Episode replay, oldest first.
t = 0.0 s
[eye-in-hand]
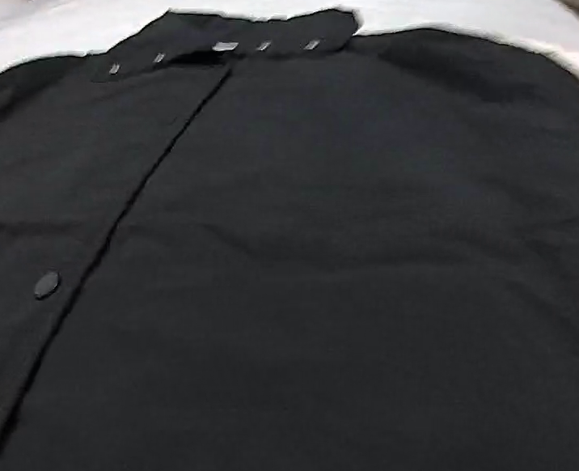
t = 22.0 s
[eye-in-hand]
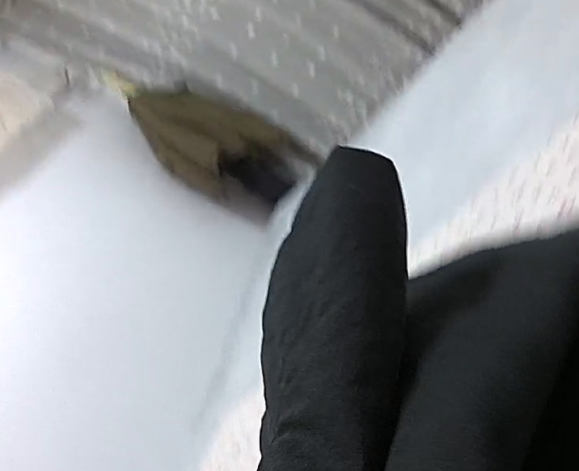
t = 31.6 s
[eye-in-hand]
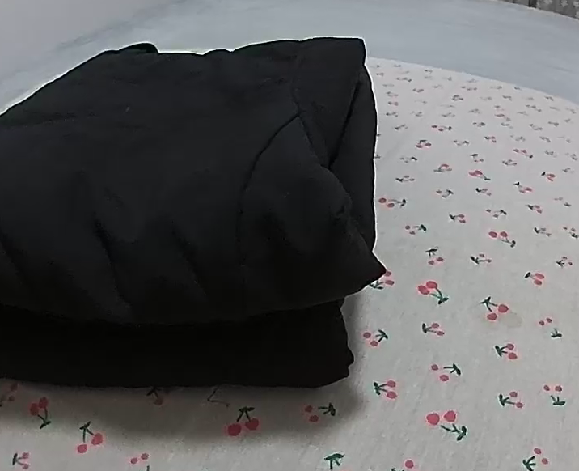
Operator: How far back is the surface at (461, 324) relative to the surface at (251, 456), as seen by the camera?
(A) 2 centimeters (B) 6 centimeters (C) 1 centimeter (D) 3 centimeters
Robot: B
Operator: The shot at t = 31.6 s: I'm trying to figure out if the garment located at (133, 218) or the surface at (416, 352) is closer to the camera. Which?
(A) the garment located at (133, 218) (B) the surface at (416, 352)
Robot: A
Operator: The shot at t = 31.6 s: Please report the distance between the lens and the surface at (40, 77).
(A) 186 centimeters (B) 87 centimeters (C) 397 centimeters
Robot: B
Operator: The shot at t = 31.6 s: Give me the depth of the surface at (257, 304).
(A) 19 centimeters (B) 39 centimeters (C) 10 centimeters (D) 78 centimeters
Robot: A
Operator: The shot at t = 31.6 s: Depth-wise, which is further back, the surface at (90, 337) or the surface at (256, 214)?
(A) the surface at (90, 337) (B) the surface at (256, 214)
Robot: A
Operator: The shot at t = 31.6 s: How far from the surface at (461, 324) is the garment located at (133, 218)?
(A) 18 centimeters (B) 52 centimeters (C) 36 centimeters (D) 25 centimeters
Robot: A
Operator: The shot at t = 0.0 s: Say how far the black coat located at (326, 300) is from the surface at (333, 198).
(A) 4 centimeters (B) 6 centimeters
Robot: B
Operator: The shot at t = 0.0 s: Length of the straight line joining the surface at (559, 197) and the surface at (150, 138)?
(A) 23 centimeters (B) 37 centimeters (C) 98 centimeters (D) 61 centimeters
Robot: A
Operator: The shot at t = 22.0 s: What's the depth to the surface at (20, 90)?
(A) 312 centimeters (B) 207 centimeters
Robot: B
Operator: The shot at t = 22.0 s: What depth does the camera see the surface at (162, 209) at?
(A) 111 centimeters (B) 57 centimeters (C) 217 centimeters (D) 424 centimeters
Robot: C
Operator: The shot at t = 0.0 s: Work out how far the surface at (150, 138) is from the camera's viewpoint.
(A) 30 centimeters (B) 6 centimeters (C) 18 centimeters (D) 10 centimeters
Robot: A
